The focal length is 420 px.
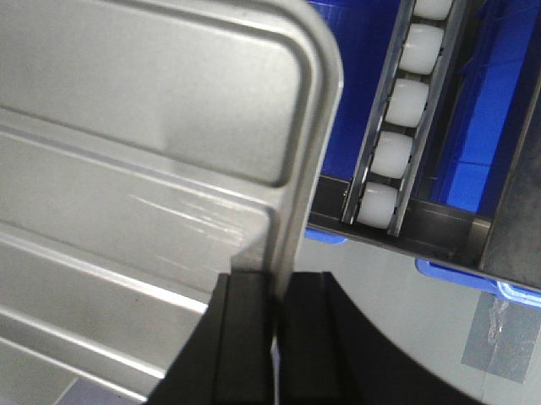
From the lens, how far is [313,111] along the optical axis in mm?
120

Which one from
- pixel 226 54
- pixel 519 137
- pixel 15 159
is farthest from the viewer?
pixel 519 137

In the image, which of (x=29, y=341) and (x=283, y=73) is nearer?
(x=283, y=73)

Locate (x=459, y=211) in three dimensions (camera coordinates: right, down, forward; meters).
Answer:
(0.126, 0.016, 0.279)

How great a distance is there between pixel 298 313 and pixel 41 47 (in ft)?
0.375

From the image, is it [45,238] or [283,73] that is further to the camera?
[45,238]

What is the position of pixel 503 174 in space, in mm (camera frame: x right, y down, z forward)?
(143, -8, 257)

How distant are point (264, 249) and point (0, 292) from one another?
0.354 ft

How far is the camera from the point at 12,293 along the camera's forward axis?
16.1 cm

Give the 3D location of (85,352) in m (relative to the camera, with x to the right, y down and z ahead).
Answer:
(-0.068, 0.061, 0.156)

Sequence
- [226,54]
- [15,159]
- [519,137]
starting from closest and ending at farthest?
[226,54] < [15,159] < [519,137]

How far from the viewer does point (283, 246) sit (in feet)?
0.400

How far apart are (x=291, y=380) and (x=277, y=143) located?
0.068m

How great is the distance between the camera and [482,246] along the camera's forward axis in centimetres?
26.2

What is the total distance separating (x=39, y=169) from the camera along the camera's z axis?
0.146m

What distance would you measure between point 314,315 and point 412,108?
0.733ft

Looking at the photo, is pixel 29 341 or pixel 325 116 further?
pixel 29 341

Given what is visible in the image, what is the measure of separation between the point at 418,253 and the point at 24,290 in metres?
0.223

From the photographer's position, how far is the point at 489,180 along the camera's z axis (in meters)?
0.272

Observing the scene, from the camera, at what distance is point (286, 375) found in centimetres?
7.6

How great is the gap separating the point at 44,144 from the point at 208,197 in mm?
62

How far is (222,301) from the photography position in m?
0.097

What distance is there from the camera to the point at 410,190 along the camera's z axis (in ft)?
0.932
